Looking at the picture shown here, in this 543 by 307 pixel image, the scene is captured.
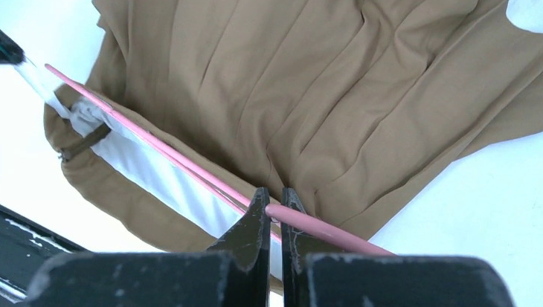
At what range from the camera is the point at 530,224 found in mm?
323

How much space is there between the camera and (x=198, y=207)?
1.051 feet

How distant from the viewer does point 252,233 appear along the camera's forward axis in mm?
91

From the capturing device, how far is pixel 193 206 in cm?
32.3

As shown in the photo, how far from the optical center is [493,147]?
33.3cm

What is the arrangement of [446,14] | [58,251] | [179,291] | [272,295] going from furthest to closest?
[58,251] > [446,14] > [272,295] > [179,291]

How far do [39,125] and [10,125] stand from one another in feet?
0.115

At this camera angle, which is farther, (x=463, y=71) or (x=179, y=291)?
(x=463, y=71)

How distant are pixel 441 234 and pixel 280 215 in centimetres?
29.1

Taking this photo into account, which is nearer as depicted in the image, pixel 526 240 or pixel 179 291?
pixel 179 291

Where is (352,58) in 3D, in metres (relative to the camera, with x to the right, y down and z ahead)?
(0.084, -0.098, 0.331)

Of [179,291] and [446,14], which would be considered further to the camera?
[446,14]

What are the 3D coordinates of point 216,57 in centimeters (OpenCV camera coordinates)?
(-5.6, -9.8, 33.2)

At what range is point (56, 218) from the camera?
0.361 m

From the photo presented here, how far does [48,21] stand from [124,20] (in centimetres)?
12.5

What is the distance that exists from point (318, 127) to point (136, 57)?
20.0cm

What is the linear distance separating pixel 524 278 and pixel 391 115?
0.216m

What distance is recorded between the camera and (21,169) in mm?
370

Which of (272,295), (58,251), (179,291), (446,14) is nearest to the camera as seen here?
(179,291)

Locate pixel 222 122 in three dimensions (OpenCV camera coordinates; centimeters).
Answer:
(-5.0, -3.2, 33.3)

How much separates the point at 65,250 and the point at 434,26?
0.461 m

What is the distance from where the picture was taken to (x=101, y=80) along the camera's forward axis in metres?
0.333

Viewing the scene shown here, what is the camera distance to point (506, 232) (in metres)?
0.324
